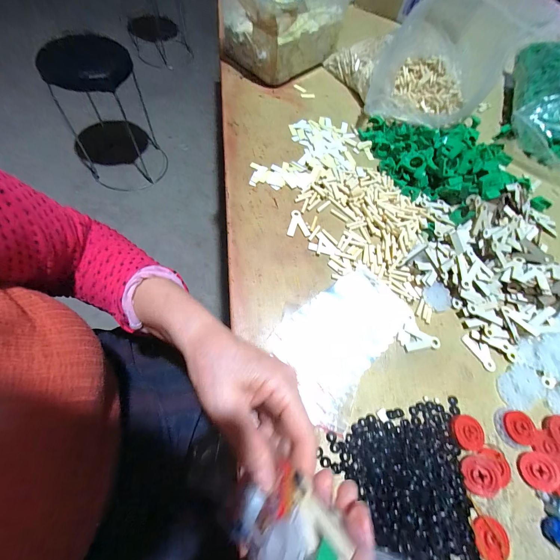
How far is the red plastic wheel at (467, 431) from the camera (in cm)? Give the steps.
Opposite edges: (467, 415), (467, 451)
True size: about 3.7 cm
Size in pixels = 451 - 415 = 36 px
Focal length: about 270 px
Distance = focal length * true size / size in pixels = 270 * 3.7 / 36 = 27.8 cm
